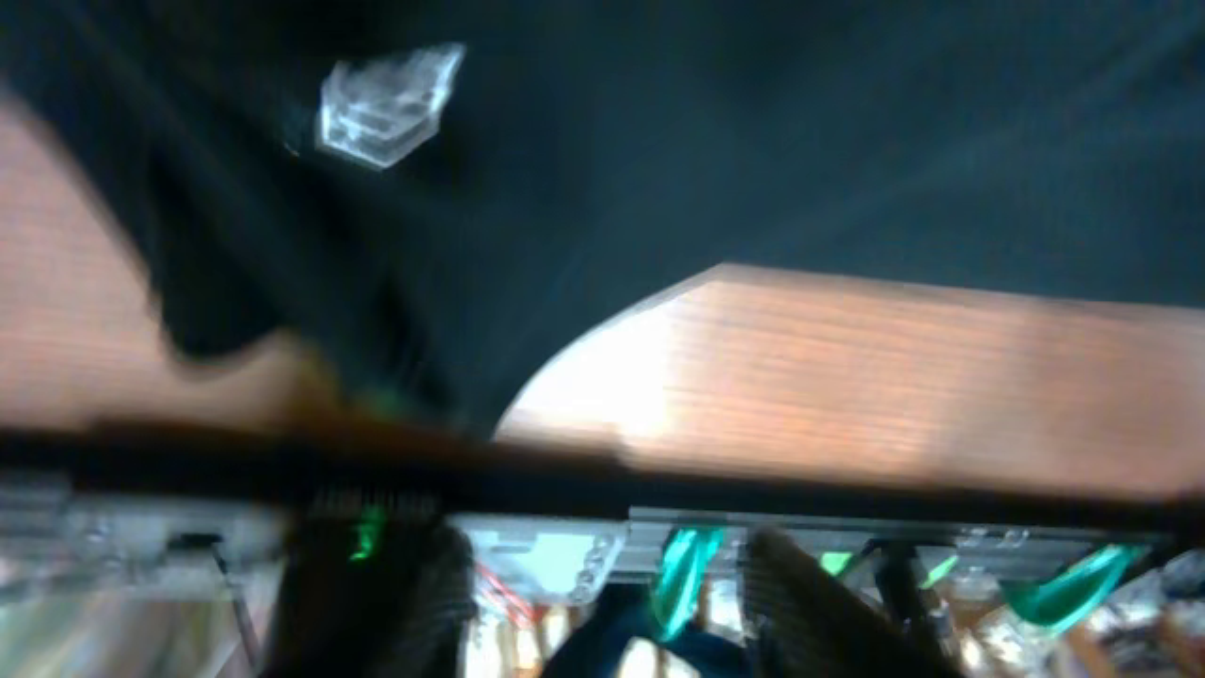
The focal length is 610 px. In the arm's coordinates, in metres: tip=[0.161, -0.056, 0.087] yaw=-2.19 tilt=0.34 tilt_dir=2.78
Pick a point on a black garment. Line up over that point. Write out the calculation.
Black garment: pixel (934, 142)
Going straight down, the gripper lands at: (574, 218)
Gap right in the image ≈ 0.094 m
Gap up in the image ≈ 0.018 m
Image right, in the arm's axes = (cos(yaw), sin(yaw)) = (cos(-2.19), sin(-2.19)) = (-0.580, -0.814)
Image up, in the arm's axes = (-sin(yaw), cos(yaw)) = (0.814, -0.580)
Move = gap right × image right + gap up × image up = 0.094 × (-0.580, -0.814) + 0.018 × (0.814, -0.580) = (-0.040, -0.087) m
New position = tip + move = (0.161, -0.056) + (-0.040, -0.087) = (0.121, -0.143) m
Length of the move = √((-0.040)² + (-0.087)²) = 0.096 m
Already lined up (within 0.02 m)? 0.096 ≥ 0.02, so no
